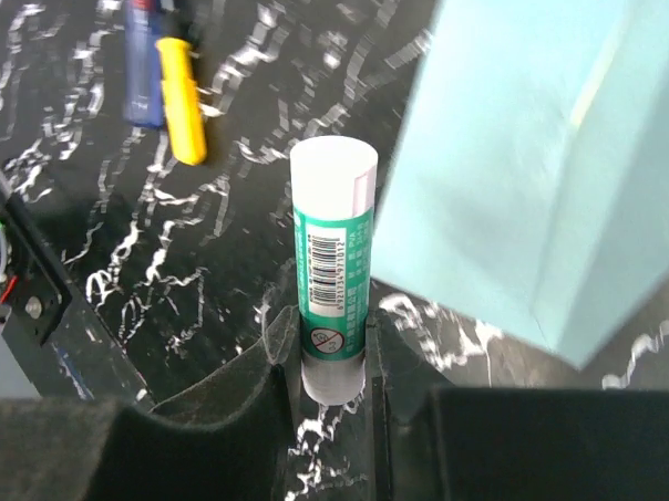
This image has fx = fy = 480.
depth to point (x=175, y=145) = 33.2 cm
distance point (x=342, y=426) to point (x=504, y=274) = 13.9 cm
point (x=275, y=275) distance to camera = 31.4 cm
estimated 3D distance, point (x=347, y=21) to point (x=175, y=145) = 14.1 cm
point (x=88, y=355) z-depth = 42.5 cm
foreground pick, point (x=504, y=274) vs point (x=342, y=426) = point (x=504, y=274)
